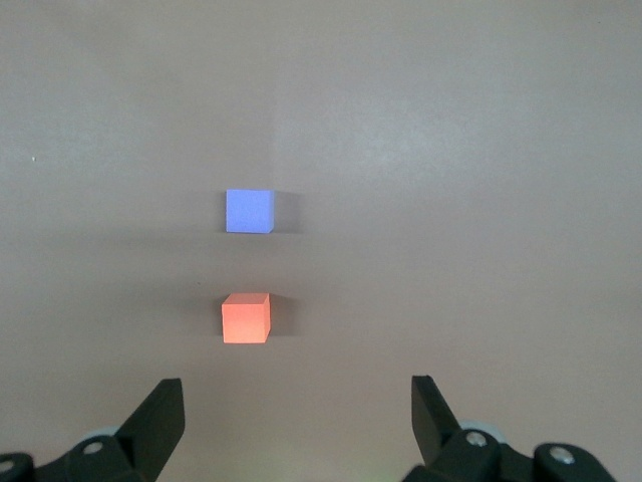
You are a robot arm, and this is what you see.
Which side of the blue block at (x=251, y=208) is its far side from the gripper, right or left, as the camera sees it?
Options: left | right
left
Should the gripper head left in the camera's view if it wants to get sideways closer to the orange block at (x=246, y=310)?
Options: no | yes
yes
For 'the gripper does not have the blue block at (x=251, y=208) on its ___ side' to be accurate in the camera view, which word goes in the blank, left or right?
Options: left | right
right
